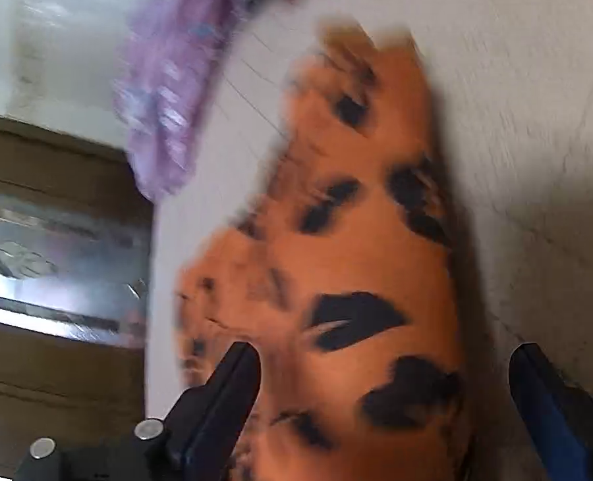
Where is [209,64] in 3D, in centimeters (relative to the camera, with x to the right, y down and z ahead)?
(-13.7, -25.6, 55.6)

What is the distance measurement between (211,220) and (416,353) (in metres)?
0.392

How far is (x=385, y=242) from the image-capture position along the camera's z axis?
4.65 inches

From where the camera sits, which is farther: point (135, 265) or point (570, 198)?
point (135, 265)

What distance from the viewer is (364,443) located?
0.098 m

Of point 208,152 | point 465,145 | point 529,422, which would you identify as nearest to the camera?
point 529,422

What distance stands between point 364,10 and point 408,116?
0.197 metres

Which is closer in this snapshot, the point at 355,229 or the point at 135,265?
the point at 355,229

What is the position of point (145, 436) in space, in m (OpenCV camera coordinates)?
(-0.034, 0.041, 0.075)

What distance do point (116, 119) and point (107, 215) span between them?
306 mm

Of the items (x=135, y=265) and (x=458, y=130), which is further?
(x=135, y=265)

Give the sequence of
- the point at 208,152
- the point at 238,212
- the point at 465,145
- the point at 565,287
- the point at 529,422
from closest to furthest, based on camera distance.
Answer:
the point at 529,422, the point at 565,287, the point at 465,145, the point at 238,212, the point at 208,152

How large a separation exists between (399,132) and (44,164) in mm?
1262

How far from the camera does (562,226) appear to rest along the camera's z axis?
0.109 m

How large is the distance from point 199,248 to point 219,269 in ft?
0.767

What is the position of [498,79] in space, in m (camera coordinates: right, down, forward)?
(0.081, -0.068, 0.145)

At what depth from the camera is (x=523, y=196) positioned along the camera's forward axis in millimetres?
125

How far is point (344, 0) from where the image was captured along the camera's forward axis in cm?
32.1

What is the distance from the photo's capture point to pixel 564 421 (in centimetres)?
6.5

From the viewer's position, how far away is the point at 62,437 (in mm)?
938

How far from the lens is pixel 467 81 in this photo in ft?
0.529

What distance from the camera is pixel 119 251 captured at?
114.6 centimetres

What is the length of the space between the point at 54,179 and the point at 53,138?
0.129 metres
